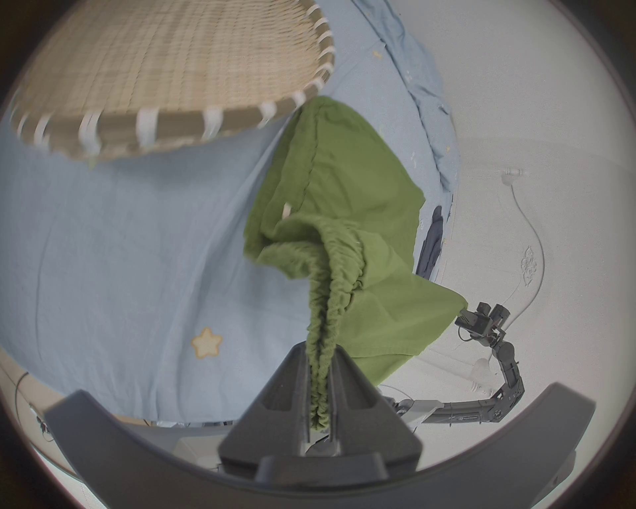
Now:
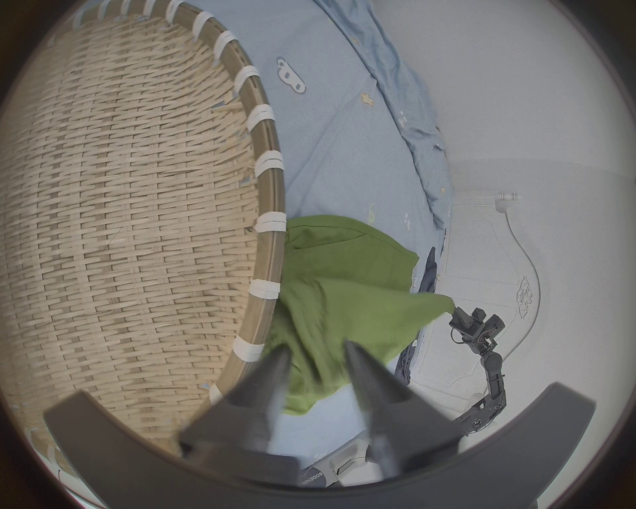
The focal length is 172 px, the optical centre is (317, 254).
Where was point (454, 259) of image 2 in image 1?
[460, 225]
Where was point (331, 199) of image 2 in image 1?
[350, 104]
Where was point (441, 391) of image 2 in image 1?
[445, 354]
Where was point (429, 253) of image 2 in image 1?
[436, 207]
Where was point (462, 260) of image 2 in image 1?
[468, 227]
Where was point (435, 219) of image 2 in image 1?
[441, 179]
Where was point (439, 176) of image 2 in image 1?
[445, 135]
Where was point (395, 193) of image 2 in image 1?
[401, 129]
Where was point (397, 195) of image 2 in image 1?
[403, 131]
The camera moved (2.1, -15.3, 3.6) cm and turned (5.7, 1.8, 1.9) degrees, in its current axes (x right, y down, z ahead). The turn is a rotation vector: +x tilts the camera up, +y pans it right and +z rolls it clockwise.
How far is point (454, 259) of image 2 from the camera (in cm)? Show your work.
In image 1: (460, 225)
Lens distortion: too large to triangulate
Depth by eye ≈ 90.7 cm
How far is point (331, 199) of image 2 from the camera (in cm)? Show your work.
In image 1: (350, 104)
Lens distortion: too large to triangulate
Depth by eye ≈ 20.7 cm
